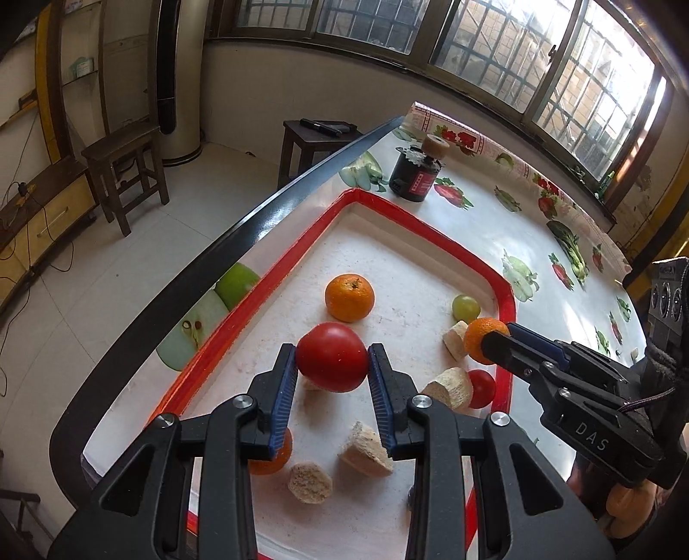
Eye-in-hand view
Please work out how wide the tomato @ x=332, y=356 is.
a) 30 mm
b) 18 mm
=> a) 30 mm
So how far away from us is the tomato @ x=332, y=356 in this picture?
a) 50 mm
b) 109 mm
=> b) 109 mm
